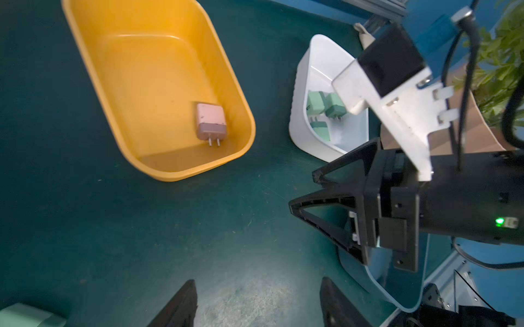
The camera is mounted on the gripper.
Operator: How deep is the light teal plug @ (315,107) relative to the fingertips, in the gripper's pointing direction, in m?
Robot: About 0.335 m.
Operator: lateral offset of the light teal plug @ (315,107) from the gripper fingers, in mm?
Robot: Around 118 mm right.
